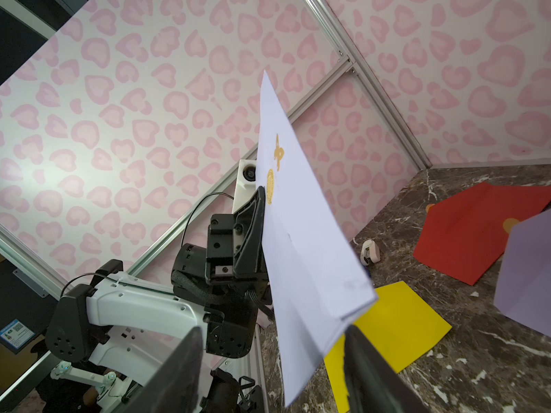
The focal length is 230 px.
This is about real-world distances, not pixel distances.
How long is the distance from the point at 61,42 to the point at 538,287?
1.070 m

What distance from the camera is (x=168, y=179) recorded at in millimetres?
670

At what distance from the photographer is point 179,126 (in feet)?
2.155

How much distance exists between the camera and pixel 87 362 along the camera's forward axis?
439 mm

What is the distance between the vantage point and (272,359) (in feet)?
1.909

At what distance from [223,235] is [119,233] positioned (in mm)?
577

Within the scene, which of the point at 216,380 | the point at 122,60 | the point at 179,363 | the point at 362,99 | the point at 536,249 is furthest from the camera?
the point at 362,99

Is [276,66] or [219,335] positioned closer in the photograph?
[219,335]

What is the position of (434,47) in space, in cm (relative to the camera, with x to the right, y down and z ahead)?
(34.4, -32.0, 50.5)

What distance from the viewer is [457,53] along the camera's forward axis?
47.8 cm

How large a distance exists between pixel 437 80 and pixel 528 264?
414mm

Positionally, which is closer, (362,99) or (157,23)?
(157,23)

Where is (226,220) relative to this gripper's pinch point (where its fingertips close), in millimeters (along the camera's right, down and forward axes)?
(-54, -36, 162)

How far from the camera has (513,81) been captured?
0.435 m

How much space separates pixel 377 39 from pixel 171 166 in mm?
640

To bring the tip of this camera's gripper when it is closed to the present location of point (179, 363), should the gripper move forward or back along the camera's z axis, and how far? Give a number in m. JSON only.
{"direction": "back", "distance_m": 0.023}

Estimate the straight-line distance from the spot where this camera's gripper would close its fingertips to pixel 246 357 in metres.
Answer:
0.680

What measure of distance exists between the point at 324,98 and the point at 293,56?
0.143 m

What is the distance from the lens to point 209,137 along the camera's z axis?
67.4 cm

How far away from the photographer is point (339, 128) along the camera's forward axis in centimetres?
72.7

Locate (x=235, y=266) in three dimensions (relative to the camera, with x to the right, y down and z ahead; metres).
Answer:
(-0.039, 0.054, 0.221)

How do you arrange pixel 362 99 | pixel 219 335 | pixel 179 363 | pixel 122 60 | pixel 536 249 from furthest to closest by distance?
1. pixel 362 99
2. pixel 122 60
3. pixel 536 249
4. pixel 219 335
5. pixel 179 363

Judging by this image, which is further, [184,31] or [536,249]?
[184,31]

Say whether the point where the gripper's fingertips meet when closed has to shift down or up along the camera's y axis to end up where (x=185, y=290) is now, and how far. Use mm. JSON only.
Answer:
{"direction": "down", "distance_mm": 57}

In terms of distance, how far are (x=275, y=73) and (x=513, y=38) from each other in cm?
50.0

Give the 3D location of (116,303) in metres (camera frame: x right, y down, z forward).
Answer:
(-0.224, 0.128, 0.321)

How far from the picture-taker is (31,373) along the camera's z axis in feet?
2.276
